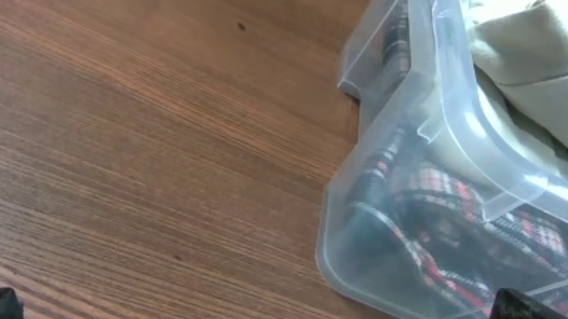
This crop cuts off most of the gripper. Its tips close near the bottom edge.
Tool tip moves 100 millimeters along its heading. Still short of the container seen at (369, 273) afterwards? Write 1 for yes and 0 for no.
1
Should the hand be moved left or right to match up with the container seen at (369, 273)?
I'm going with right.
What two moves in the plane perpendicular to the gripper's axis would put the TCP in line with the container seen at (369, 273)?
Move the gripper 58 millimeters right and 101 millimeters down.
